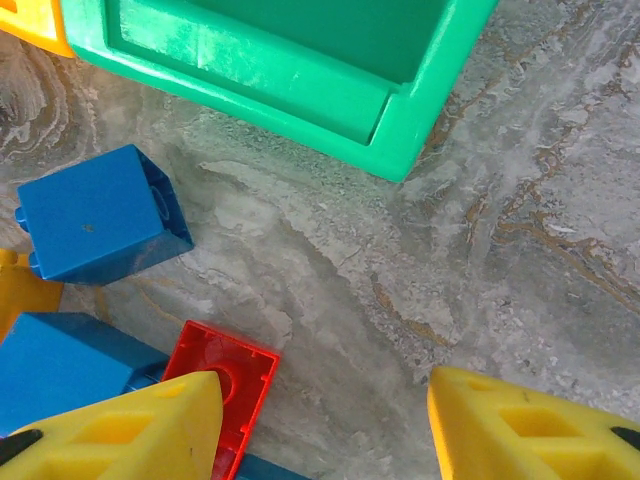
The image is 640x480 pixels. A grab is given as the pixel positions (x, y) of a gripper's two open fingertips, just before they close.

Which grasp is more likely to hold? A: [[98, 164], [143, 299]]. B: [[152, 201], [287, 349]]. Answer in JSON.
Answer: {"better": "A", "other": "finger_hits_object"}

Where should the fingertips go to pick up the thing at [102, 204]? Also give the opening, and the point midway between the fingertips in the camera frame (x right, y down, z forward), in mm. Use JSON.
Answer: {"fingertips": [[92, 146], [162, 315]], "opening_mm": 71, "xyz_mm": [-72, -5, 143]}

